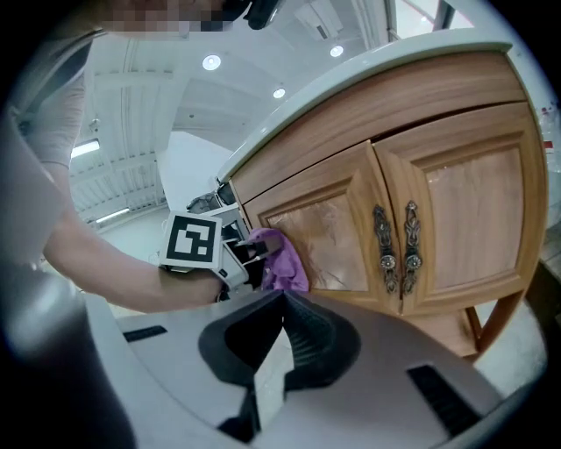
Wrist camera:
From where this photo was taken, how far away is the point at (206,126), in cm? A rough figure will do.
About 498cm.
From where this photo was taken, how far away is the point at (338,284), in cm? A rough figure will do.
About 23cm.
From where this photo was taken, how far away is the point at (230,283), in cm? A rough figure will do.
About 14cm.
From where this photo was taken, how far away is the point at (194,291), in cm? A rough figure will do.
About 12cm.
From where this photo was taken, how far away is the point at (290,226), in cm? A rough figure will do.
About 26cm.
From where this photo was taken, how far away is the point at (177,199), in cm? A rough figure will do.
About 220cm.
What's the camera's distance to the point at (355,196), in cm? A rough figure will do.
About 16cm.
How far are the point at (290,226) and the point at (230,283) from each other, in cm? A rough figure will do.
About 15cm.
